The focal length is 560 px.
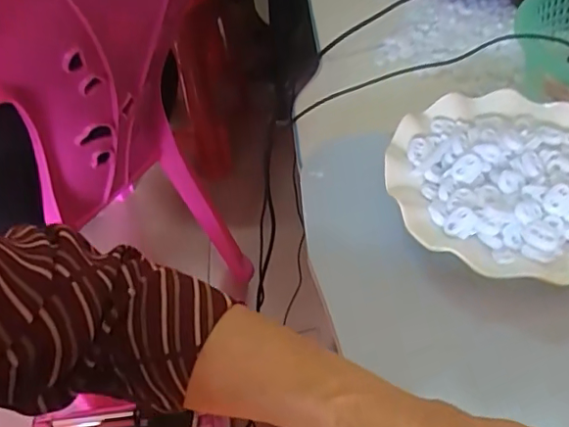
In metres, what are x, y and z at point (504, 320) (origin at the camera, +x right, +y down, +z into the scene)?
(0.134, 0.065, 0.329)

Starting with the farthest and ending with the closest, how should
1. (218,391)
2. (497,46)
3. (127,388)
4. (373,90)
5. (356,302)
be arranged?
(497,46), (373,90), (356,302), (127,388), (218,391)

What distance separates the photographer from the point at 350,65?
67.2 cm

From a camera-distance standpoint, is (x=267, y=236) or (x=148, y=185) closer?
(x=267, y=236)

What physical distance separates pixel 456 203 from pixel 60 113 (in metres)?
0.52

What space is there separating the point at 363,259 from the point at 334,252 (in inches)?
0.86

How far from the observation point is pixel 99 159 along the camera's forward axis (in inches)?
32.37

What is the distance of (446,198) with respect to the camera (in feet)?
1.23

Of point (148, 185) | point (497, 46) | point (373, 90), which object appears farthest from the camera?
point (148, 185)

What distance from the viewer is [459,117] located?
0.43 m

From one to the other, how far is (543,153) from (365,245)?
0.14 meters

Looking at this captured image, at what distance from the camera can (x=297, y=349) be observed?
0.28m

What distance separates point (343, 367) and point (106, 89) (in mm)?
544

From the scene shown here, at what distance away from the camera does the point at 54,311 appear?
0.27 metres

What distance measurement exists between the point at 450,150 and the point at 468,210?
6.4 centimetres

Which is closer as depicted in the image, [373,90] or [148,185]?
[373,90]

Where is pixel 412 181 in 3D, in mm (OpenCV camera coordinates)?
(91, -22, 391)

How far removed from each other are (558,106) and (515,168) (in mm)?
91

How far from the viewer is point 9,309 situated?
0.26 metres

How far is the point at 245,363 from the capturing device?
10.51 inches

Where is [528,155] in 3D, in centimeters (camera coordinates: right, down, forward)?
(17.2, -4.1, 38.7)

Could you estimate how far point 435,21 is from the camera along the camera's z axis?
0.69 m

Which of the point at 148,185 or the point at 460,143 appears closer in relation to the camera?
the point at 460,143
